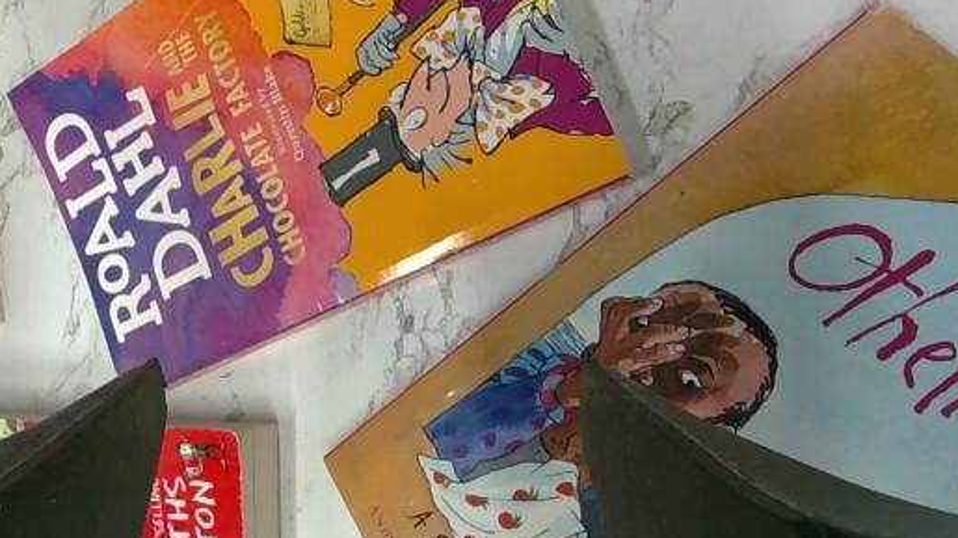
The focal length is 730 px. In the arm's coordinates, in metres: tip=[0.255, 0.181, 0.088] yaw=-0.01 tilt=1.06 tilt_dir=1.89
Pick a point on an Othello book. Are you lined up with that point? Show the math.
Othello book: at (785, 289)
Where the gripper would land if it went straight down: (495, 377)
Gap right in the picture ≈ 0.075 m
Gap up in the picture ≈ 0.021 m
Picture right, in the arm's axes = (cos(yaw), sin(yaw)) = (cos(-0.01), sin(-0.01)) = (1.000, -0.010)
Picture up, in the arm's axes = (-sin(yaw), cos(yaw)) = (0.010, 1.000)
Move = gap right × picture right + gap up × picture up = 0.075 × (1.000, -0.010) + 0.021 × (0.010, 1.000) = (0.075, 0.020) m
Goal = tip + move = (0.255, 0.181) + (0.075, 0.020) = (0.330, 0.201) m
Distance to move = √(0.075² + 0.020²) = 0.078 m
Lined up (within 0.02 m)? 0.078 ≥ 0.02, so no
